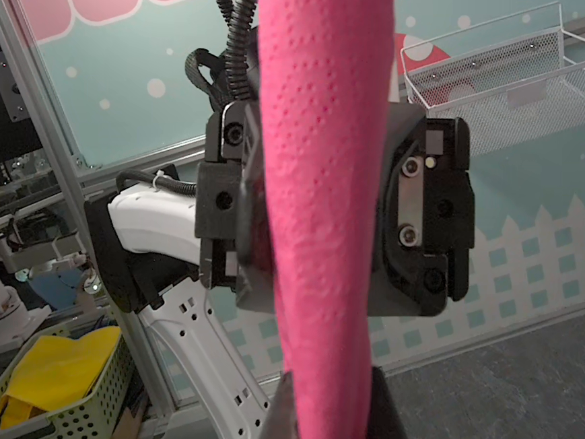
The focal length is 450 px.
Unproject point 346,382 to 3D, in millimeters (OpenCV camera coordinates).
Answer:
(9, 22, 72)

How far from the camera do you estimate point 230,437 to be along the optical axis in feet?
1.61

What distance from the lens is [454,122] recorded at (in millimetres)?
163

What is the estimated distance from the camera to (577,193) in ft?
2.43

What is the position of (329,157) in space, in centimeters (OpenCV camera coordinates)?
(0.5, -0.8, 6.2)

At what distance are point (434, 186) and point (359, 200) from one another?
10.8 cm

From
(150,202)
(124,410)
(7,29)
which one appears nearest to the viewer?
(150,202)

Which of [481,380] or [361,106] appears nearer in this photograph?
[361,106]

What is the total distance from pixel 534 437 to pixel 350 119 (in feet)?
2.18

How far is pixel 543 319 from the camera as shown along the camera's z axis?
748 mm

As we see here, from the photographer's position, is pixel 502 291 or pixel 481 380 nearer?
pixel 481 380

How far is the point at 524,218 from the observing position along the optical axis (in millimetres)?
759

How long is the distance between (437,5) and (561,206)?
392mm

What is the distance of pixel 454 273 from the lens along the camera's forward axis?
162 mm

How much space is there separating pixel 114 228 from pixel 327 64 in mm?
427

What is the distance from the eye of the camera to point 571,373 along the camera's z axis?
2.112 ft

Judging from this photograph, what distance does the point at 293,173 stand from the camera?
0.06 m

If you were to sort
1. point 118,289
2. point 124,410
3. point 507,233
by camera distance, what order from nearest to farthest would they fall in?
point 118,289
point 507,233
point 124,410

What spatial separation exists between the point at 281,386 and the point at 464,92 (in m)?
0.66

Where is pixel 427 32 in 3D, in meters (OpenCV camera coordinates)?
(0.211, -0.274, 0.654)

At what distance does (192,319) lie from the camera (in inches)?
19.29

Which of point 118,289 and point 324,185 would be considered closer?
point 324,185

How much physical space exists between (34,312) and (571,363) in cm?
125.3
